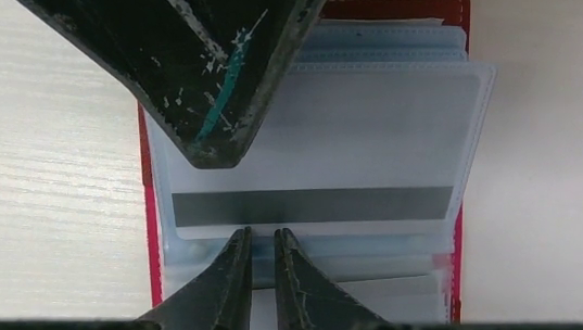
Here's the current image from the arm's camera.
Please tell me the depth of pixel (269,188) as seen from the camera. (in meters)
0.143 meters
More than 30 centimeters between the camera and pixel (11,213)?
nope
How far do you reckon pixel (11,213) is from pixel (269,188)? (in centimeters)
8.4 centimeters
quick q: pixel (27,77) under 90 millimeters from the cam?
nope
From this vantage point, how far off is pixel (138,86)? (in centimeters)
9.1 centimeters
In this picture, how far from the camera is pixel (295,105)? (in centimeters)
13.4 centimeters
